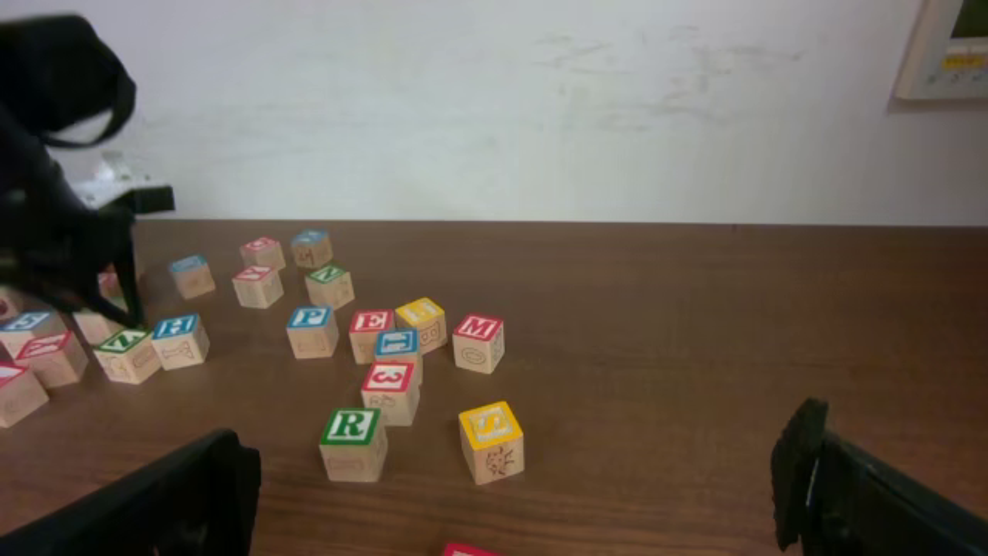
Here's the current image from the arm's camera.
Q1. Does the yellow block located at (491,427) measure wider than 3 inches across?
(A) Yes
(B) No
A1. (B)

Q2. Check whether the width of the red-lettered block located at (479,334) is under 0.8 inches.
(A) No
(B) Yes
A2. (A)

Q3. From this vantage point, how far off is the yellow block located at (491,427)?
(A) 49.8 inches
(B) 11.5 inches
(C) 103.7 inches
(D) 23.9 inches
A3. (B)

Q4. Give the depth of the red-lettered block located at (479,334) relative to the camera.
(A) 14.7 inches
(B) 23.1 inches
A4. (A)

